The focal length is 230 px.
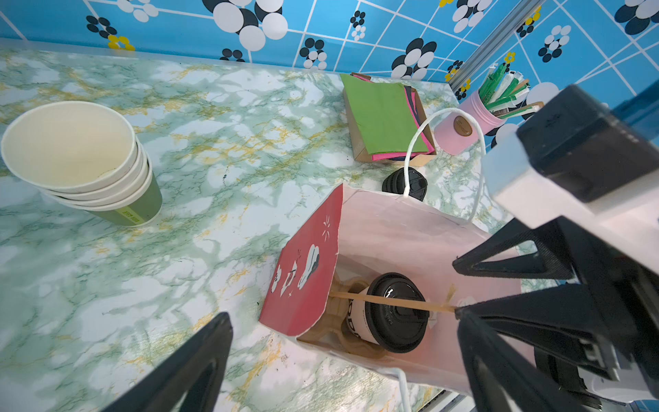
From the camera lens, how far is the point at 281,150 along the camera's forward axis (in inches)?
18.80

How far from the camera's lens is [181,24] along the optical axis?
448 millimetres

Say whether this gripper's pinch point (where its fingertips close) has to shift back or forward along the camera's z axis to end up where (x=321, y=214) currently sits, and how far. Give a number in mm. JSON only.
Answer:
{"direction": "forward", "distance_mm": 124}

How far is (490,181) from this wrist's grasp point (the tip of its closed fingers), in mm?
88

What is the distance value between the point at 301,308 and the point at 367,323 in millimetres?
151

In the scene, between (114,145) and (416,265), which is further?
(416,265)

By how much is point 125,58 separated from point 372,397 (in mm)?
703

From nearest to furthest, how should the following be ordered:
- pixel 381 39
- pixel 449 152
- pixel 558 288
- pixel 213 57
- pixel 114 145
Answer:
pixel 558 288 → pixel 114 145 → pixel 213 57 → pixel 381 39 → pixel 449 152

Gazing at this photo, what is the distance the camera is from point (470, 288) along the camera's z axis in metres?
0.275

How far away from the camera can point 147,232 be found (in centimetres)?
33.9

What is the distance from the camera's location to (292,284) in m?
0.226

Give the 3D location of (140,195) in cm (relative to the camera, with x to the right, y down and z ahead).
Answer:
(-23.7, 0.5, 26.7)

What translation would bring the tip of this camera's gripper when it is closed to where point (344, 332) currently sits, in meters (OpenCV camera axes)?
(0.002, 0.150, 0.257)

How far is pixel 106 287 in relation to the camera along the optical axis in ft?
0.984

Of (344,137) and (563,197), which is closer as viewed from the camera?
(563,197)

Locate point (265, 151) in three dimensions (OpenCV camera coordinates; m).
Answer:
(-0.156, -0.074, 0.461)

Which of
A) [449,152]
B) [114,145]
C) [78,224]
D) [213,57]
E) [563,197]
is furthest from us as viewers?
[449,152]

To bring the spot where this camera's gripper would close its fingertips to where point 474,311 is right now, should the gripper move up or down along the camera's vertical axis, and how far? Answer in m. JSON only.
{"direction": "down", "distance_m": 0.026}

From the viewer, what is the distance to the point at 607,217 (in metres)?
0.091

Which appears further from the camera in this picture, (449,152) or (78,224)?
(449,152)

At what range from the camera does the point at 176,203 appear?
36.7cm

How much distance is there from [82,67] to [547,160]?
2.063 feet

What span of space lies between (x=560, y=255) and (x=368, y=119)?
0.411 m

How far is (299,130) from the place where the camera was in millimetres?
512

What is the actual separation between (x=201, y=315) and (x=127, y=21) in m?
0.499

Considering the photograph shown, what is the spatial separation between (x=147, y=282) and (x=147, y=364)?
0.305 feet

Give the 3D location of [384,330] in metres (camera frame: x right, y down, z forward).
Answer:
(0.049, 0.156, 0.275)
